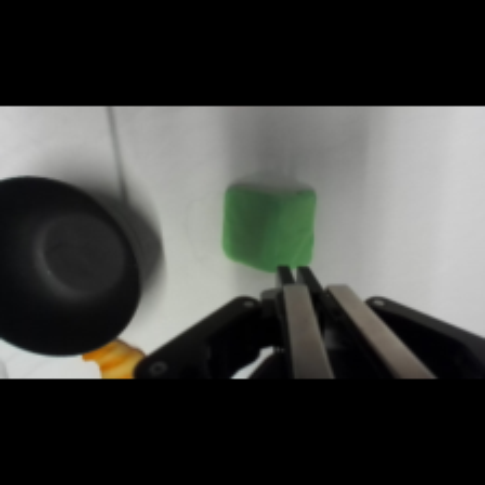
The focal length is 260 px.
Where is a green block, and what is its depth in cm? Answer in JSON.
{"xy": [269, 224], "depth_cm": 24.8}
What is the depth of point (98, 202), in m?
0.224
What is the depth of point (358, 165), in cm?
27.5
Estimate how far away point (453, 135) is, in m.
0.269
